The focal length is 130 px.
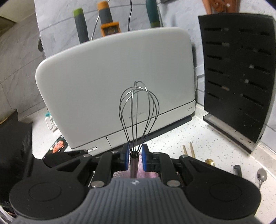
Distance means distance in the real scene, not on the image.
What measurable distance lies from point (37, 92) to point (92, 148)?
84.9 centimetres

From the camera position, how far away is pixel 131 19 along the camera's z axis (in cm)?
33.9

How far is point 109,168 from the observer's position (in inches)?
2.81

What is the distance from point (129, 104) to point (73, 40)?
0.284 metres

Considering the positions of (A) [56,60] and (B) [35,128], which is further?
(B) [35,128]

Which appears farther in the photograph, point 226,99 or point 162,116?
point 162,116

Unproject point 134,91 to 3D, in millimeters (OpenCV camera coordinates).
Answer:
(-5, -57, 287)

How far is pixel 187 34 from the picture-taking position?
26.3 cm

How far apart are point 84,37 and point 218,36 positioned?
299mm

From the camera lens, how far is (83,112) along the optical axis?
267 mm

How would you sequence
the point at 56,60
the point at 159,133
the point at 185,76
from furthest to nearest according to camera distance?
the point at 159,133 > the point at 185,76 > the point at 56,60

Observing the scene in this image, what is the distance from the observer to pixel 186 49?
0.925ft

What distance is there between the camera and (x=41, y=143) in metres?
0.483

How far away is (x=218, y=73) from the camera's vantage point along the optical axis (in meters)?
0.211

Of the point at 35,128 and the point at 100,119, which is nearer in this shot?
the point at 100,119

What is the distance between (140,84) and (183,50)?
149 mm

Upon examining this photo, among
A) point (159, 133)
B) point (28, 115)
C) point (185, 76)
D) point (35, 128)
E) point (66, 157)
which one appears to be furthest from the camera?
point (28, 115)

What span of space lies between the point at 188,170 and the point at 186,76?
1.014 feet

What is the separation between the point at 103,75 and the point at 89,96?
0.182 ft

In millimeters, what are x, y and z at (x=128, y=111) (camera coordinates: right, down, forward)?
(-19, -13, 307)

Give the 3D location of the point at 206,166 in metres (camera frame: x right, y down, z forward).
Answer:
(0.046, 0.032, 0.071)

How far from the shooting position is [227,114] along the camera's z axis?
0.733ft

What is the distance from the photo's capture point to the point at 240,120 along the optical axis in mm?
196
